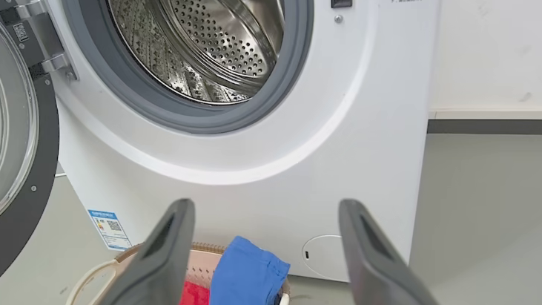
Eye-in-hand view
<question>What's the distance between pixel (113, 90) and pixel (480, 196)? In cm, please. Spell it out.</question>
<answer>seventy-seven centimetres</answer>
<question>What's the distance between pixel (400, 197) and pixel (339, 56)? In cm, please. Spell it out.</question>
<answer>twenty centimetres</answer>
<question>What's the distance between pixel (233, 231) and pixel (460, 5)? In cm, please. Spell it out.</question>
<answer>seventy-five centimetres</answer>
<question>Tell me by how much pixel (113, 90) is farther from the camera than pixel (339, 56). In cm, please. Spell it out.</question>
<answer>twelve centimetres</answer>
